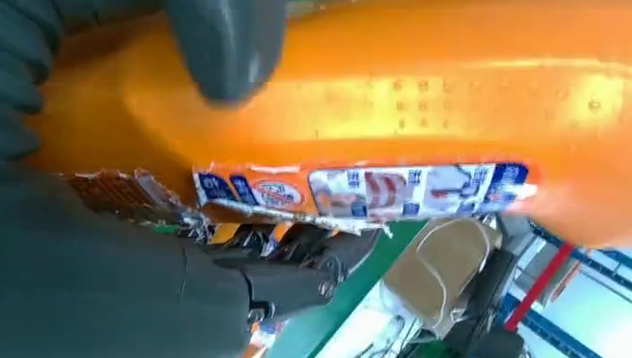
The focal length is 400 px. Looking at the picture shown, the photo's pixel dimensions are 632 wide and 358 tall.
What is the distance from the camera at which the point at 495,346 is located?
149.1 centimetres

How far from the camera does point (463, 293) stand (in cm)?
75.6

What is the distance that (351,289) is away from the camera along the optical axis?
0.715m

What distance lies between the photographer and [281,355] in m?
0.653

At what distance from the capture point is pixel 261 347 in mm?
434

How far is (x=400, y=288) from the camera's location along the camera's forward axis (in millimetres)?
769

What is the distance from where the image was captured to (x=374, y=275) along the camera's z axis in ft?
2.461

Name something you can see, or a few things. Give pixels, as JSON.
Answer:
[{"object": "bottle", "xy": [428, 106]}]
